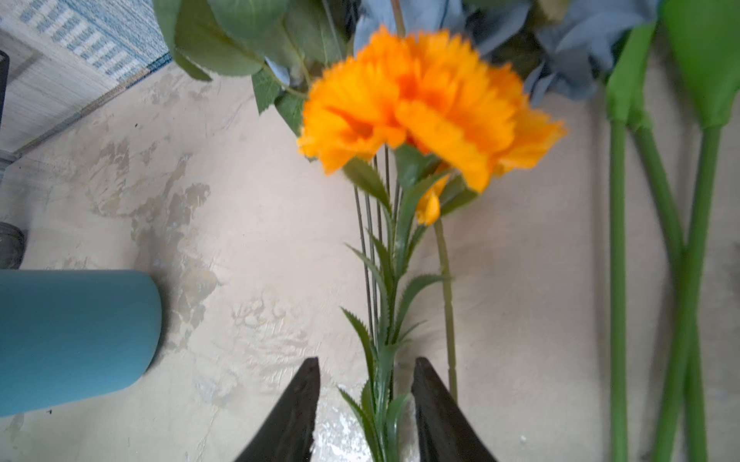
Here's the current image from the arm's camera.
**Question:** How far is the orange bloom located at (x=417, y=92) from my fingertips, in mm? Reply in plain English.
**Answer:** Straight-line range from the fingertips to the orange bloom located at (x=417, y=92): 88 millimeters.

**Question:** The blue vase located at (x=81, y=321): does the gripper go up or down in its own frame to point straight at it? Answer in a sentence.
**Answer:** In the end effector's frame, the vertical direction toward the blue vase located at (x=81, y=321) is down.

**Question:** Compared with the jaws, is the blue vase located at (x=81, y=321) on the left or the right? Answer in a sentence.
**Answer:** In the photo, the blue vase located at (x=81, y=321) is found to the left of the gripper.

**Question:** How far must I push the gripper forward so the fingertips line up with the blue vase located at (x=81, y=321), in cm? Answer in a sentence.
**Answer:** Along the gripper's pointing direction, the blue vase located at (x=81, y=321) lies ahead of the fingertips by 7.8 centimeters.

